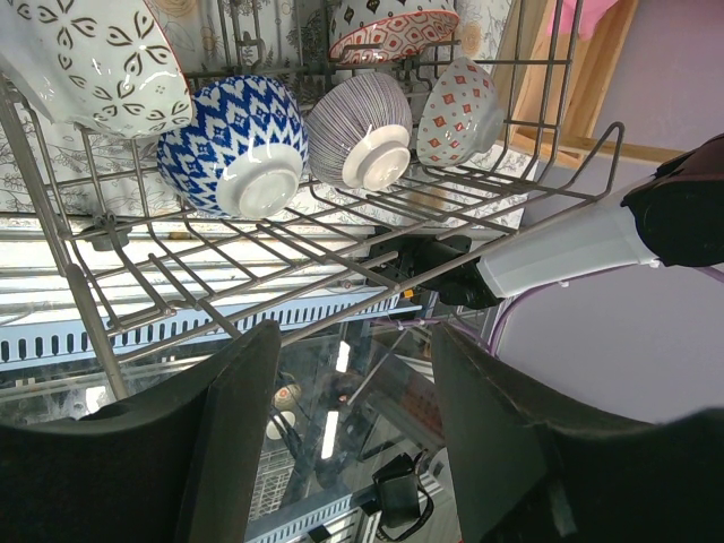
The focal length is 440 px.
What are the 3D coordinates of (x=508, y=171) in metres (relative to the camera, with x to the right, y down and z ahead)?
(0.232, -0.168, 0.699)

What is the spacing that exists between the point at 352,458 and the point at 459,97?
55.7 cm

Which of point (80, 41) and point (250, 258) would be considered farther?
point (250, 258)

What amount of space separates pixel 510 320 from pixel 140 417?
34.78 inches

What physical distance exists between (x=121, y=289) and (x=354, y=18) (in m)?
0.300

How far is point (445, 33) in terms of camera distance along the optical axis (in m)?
0.387

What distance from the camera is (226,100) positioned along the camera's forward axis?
285 millimetres

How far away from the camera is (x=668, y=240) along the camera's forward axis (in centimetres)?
29.7

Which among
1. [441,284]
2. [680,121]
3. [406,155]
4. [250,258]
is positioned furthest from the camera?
[680,121]

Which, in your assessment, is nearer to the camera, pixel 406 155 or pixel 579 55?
pixel 406 155

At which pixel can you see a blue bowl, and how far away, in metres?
(243,147), 0.290 metres

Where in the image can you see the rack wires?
(339, 272)

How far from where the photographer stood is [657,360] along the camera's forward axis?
2.275 ft

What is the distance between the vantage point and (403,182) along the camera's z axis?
558 millimetres

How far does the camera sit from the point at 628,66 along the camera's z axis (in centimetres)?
69.4

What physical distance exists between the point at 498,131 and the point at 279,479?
1.737 ft

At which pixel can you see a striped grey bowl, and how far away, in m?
(362, 130), 0.354 m

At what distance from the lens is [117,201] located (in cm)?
36.7

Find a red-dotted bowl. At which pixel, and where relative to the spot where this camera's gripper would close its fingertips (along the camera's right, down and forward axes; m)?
(458, 109), offset (0.098, -0.182, 0.279)

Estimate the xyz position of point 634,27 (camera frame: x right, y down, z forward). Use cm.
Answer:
(42.7, -39.1, 68.4)

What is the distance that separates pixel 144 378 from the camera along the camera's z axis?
1.422ft
